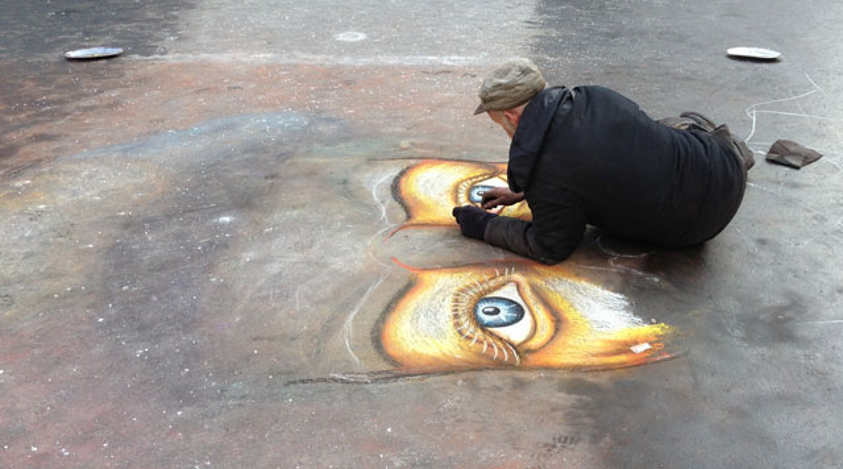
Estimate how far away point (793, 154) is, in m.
3.984
